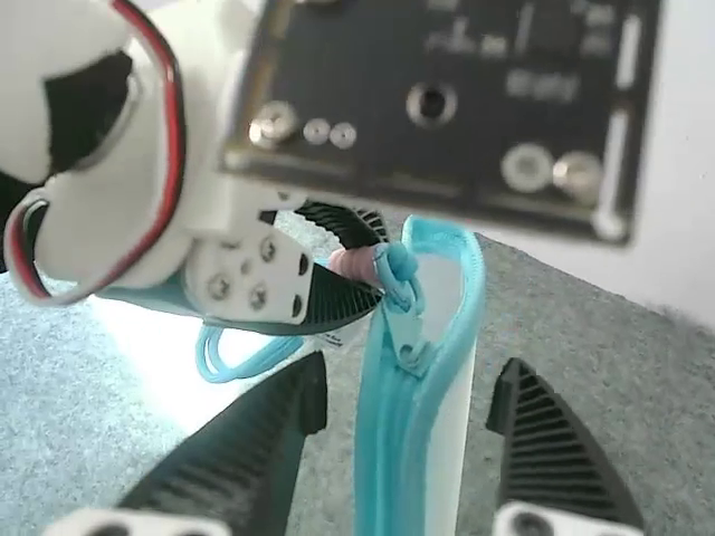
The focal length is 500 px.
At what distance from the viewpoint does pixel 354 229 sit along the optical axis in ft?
0.496

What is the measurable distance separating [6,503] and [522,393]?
0.375m

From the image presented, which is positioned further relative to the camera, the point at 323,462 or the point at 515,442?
the point at 323,462

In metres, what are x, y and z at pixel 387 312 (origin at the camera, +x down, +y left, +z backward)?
(0.013, -0.006, -0.158)

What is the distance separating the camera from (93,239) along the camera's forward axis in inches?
3.91

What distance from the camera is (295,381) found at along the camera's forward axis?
0.118m

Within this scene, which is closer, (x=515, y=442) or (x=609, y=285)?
(x=515, y=442)

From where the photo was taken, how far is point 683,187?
38.7cm

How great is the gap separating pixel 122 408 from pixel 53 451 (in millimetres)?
51

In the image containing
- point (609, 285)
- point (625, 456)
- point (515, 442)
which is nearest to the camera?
point (515, 442)

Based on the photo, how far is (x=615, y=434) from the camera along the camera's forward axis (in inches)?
13.40

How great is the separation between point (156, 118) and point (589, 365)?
376 millimetres

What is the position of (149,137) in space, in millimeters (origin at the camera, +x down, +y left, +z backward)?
(-23, 39, -90)

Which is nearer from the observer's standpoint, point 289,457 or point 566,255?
point 289,457

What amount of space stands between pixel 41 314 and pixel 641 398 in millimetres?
504

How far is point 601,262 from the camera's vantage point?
0.463 m

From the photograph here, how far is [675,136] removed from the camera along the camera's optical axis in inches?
14.66

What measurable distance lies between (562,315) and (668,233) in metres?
0.106

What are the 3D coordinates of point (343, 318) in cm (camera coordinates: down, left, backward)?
(1.5, 0.7, -14.7)

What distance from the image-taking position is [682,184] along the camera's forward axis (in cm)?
38.7

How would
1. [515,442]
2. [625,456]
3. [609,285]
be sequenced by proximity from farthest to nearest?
[609,285], [625,456], [515,442]

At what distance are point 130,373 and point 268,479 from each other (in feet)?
1.191

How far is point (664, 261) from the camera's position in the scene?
42.5cm
